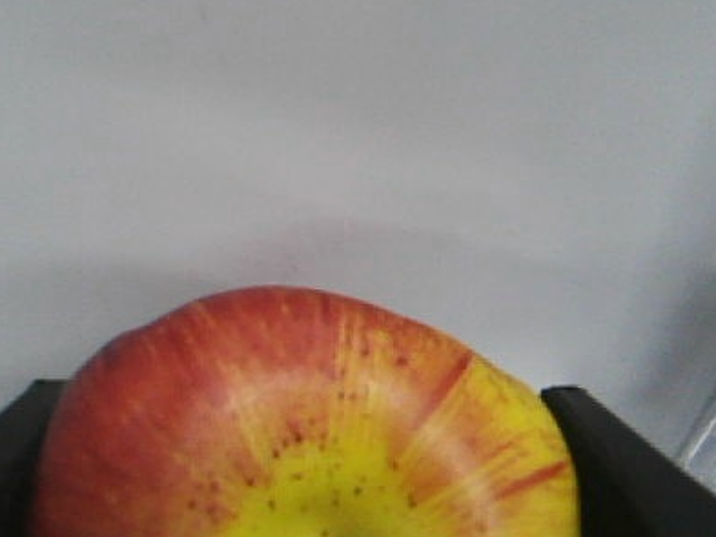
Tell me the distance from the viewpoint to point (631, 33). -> Somewhere near 14.2cm.
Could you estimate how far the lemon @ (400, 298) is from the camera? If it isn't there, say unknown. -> unknown
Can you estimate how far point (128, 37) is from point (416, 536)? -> About 7.9cm apart.
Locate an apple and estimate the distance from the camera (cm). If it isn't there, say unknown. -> (316, 508), 9.6cm
